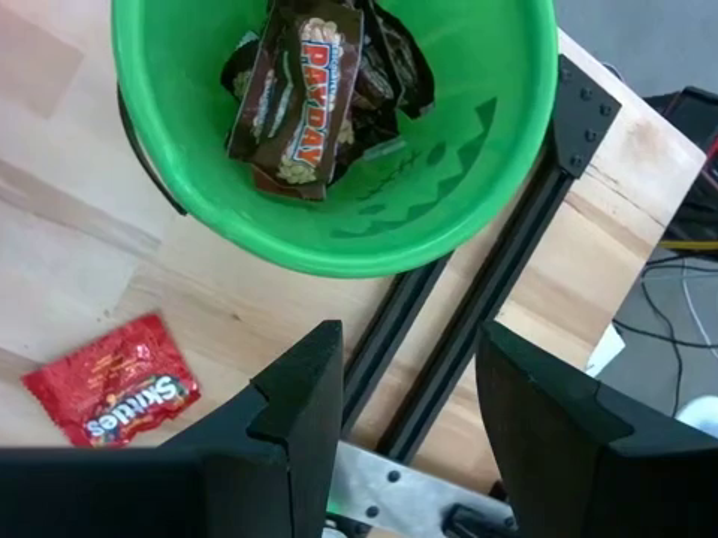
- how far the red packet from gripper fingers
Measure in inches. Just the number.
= 10.3
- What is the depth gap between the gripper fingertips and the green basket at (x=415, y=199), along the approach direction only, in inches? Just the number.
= 5.7
